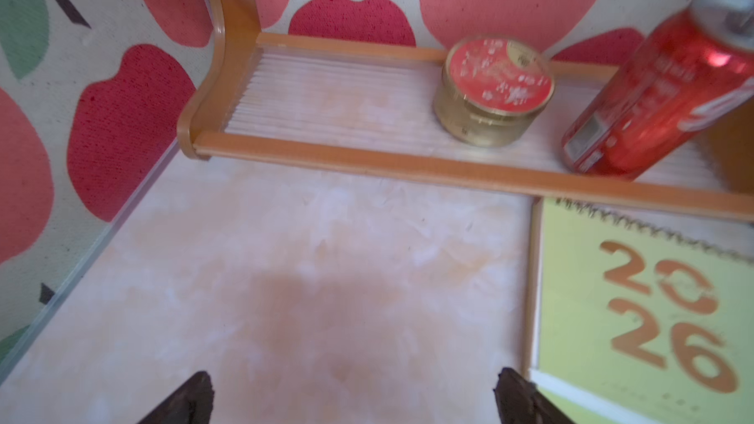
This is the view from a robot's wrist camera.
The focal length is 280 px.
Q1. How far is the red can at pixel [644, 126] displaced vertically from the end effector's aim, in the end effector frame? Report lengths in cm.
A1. 5.7 centimetres up.

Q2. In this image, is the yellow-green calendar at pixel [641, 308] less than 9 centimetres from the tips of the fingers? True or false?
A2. False.

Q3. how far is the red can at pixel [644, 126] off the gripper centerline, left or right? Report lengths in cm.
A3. 20.5 centimetres right.

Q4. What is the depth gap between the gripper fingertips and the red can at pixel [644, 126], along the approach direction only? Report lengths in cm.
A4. 13.9 centimetres.

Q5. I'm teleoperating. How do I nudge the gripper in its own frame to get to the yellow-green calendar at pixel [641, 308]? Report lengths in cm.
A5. 19.2 centimetres right / 4.0 centimetres down / 7.7 centimetres forward.

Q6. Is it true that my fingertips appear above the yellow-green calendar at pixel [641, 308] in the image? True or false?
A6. False.

